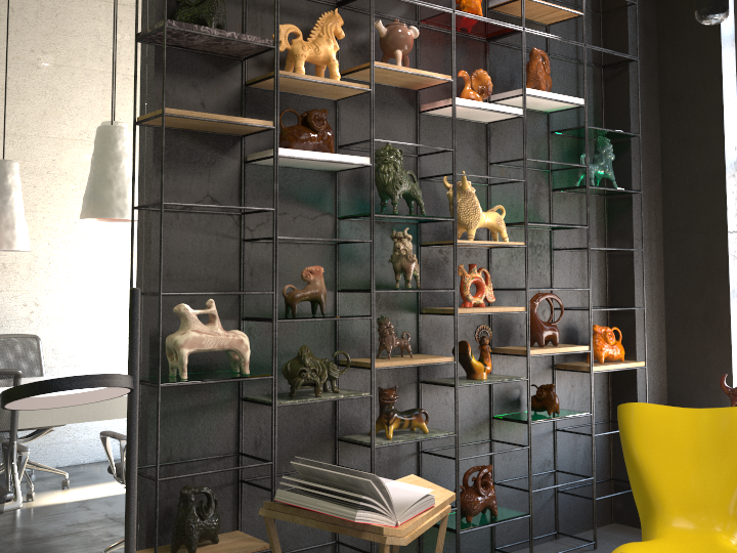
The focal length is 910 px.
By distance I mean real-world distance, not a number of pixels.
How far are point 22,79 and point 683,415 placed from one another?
3.04 metres

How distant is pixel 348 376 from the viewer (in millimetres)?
4244

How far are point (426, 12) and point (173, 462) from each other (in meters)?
2.50

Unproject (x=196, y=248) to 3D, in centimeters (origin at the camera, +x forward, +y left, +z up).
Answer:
(378, 71, 12)

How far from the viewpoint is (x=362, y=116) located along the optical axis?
170 inches

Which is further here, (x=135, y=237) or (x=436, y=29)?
(x=436, y=29)

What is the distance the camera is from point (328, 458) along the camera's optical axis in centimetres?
418

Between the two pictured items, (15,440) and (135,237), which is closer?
(15,440)

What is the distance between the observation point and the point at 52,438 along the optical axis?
3.49m

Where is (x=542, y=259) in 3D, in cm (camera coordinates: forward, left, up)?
(507, -98, 10)

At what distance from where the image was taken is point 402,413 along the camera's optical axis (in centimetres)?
421

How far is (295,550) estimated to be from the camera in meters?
4.06

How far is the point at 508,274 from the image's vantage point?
4903 mm

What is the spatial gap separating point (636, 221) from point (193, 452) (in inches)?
116

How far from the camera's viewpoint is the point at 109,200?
3.62 m

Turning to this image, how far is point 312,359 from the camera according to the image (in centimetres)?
384

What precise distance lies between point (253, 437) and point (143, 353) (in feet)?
1.99

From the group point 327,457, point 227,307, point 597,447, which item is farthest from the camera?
point 597,447

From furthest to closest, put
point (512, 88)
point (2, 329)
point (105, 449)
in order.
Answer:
point (512, 88)
point (105, 449)
point (2, 329)

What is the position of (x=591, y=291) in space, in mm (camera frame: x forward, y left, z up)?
(4907, -1213, -81)

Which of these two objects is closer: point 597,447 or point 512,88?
point 512,88

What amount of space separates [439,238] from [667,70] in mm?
2004

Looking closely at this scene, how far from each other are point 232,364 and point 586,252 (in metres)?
2.46
